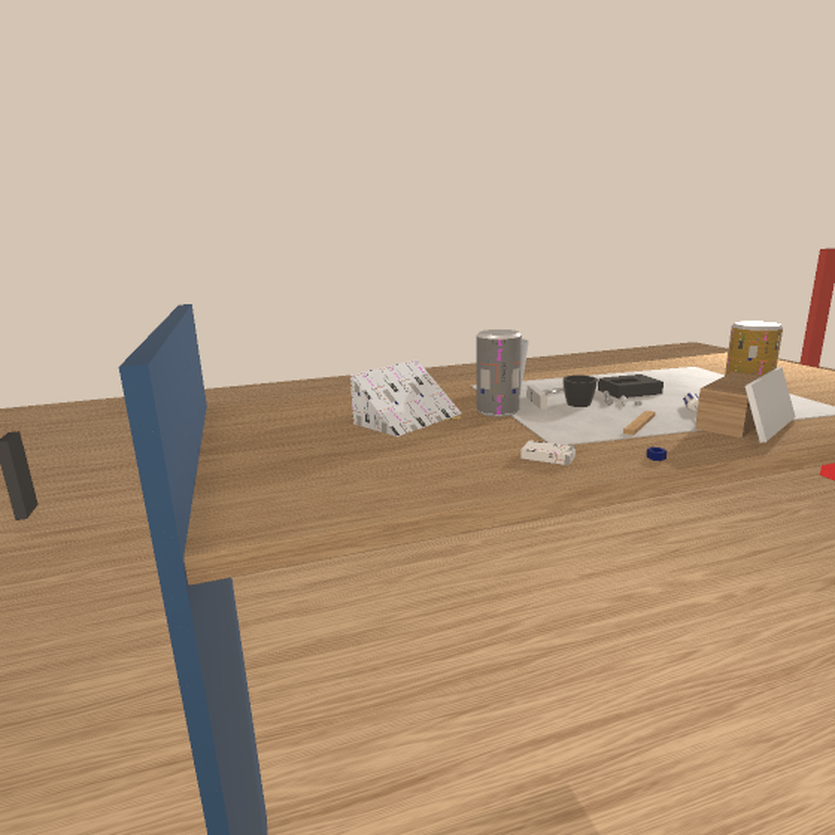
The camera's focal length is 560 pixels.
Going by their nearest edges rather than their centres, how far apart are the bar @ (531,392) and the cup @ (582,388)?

~3.2 centimeters

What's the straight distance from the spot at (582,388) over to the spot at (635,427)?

~12.5 centimeters

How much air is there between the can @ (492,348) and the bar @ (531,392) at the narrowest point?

~3.3 centimeters

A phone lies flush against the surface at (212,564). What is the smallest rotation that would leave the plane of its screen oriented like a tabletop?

~90 deg

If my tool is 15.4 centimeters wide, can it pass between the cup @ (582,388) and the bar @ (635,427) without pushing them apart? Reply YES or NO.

NO

